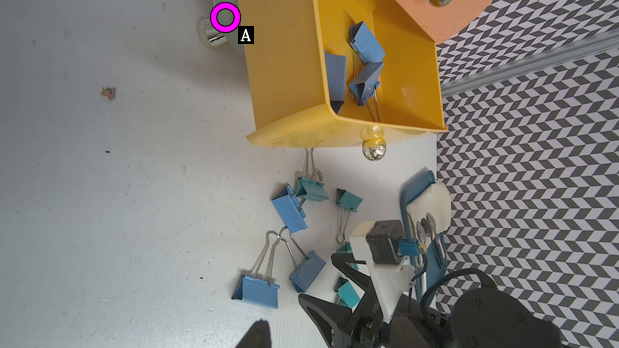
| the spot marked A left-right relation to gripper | Left. |
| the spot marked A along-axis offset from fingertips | 17.6 centimeters. |
